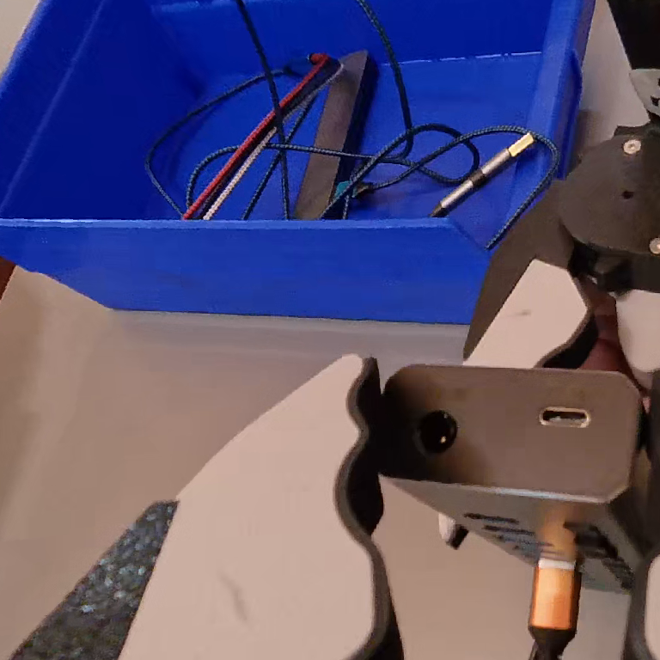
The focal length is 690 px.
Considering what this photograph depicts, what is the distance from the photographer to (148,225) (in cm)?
33.9

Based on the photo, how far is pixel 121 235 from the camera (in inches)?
14.07

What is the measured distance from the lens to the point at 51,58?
0.47m

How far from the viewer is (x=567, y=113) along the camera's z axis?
353mm

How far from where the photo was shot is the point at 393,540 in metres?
0.32

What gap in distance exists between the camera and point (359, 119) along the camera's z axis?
1.502 ft

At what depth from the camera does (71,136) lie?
0.47 metres

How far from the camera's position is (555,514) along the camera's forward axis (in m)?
0.12
